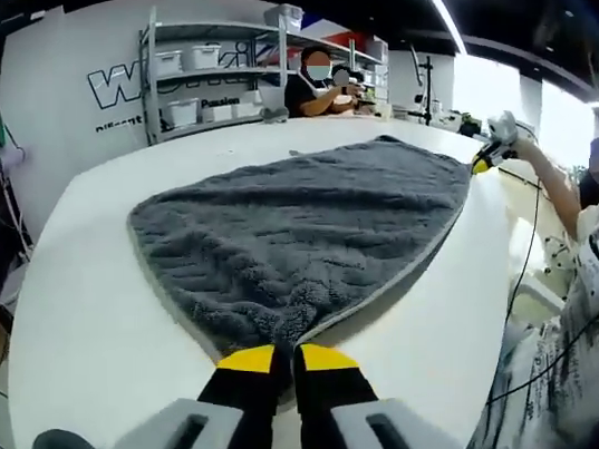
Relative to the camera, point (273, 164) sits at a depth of 14.9 inches.
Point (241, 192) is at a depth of 11.0 inches.
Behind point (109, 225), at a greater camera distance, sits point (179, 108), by 63.0 inches.
